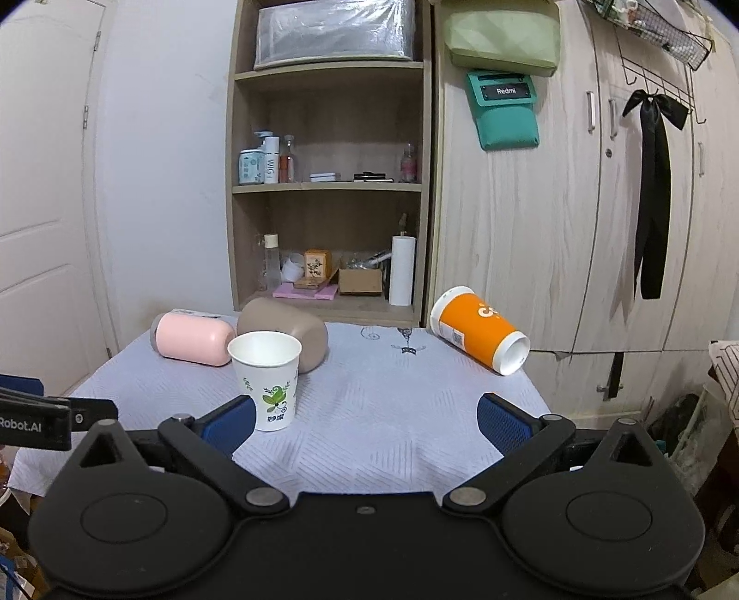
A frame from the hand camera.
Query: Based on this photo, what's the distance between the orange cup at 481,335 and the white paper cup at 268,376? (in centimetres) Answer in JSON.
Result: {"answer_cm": 27.7}
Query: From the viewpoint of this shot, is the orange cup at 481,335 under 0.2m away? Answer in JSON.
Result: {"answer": false}
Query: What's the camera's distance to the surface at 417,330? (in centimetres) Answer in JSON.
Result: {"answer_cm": 54.5}
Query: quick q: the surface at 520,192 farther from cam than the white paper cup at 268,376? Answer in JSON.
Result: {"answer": true}
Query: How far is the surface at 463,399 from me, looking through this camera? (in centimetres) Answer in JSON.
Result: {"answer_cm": 37.2}
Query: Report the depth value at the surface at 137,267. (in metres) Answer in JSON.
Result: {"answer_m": 1.231}
